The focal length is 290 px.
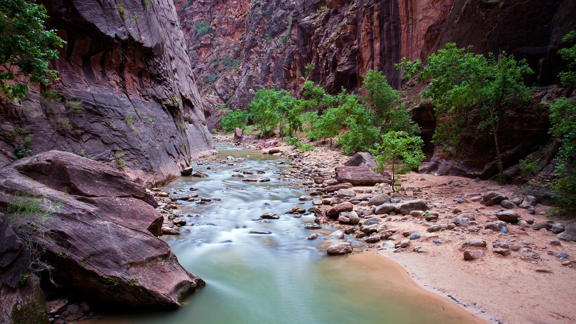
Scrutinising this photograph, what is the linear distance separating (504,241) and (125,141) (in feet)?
36.8

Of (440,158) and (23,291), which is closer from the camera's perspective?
(23,291)

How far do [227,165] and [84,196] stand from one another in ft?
47.6

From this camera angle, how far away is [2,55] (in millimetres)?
4879

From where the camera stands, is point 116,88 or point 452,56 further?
point 116,88

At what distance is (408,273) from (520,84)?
717 cm

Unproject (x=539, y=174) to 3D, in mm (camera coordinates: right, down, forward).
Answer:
(6572, 314, 7496)

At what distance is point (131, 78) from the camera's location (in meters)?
12.4

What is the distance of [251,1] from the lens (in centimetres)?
7950

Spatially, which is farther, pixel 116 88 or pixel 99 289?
pixel 116 88

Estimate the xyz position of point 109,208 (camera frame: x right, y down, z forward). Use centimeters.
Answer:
(-302, 78, 486)

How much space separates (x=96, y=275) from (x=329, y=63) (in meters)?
40.8

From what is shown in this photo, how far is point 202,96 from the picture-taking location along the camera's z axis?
256ft

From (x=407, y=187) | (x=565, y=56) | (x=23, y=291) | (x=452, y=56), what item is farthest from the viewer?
(x=407, y=187)

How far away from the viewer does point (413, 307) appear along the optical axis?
4137 millimetres

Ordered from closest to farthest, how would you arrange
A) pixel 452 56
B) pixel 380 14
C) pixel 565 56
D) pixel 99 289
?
pixel 99 289, pixel 565 56, pixel 452 56, pixel 380 14

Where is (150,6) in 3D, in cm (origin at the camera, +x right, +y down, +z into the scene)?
(-691, -781, 1446)

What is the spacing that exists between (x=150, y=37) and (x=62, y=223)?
12316mm

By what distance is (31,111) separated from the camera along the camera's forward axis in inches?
300

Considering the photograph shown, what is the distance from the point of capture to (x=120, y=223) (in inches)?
178

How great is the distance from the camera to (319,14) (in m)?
47.4

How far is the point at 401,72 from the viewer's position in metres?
27.4

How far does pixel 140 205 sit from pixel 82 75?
23.4 ft
